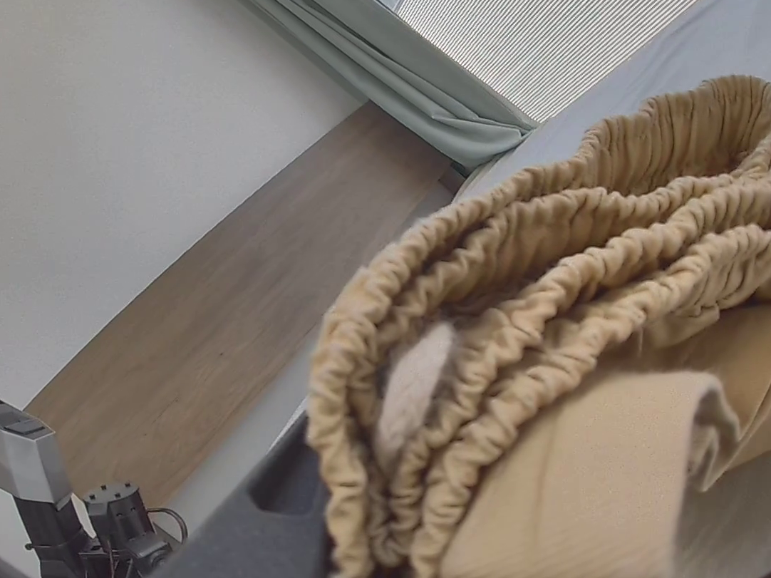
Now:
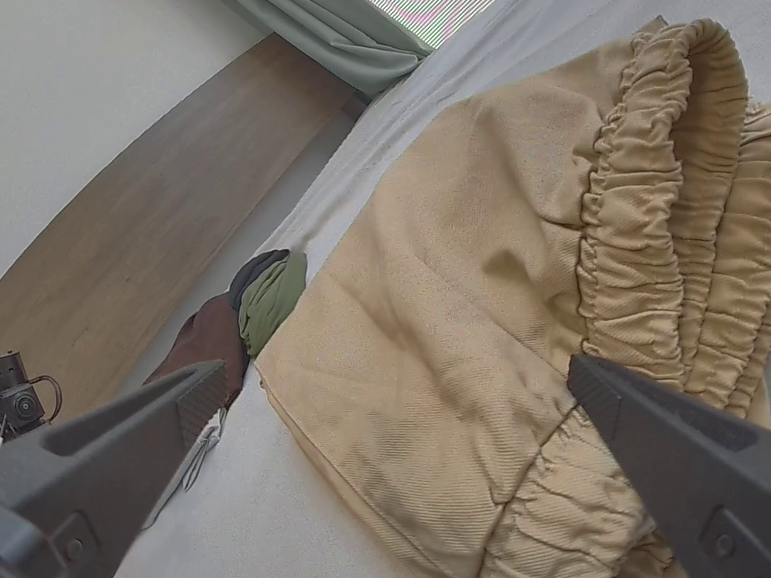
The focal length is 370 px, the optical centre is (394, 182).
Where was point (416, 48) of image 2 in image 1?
[519, 123]
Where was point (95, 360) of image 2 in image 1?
[182, 432]
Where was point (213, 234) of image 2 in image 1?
[310, 312]
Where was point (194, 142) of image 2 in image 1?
[293, 215]
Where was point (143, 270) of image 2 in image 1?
[238, 345]
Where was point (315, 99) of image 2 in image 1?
[413, 172]
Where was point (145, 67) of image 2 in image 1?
[243, 134]
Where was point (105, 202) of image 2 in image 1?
[201, 273]
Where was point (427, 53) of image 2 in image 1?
[531, 128]
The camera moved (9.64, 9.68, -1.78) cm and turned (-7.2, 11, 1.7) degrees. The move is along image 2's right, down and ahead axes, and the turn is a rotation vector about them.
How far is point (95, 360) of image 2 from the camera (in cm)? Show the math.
Same point in image 1: (182, 432)
Lens distortion: too large to triangulate
Estimated depth ≈ 66.4 cm
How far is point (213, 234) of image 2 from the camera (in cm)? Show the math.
Same point in image 1: (310, 312)
Lens distortion: too large to triangulate
Estimated depth ≈ 93.7 cm
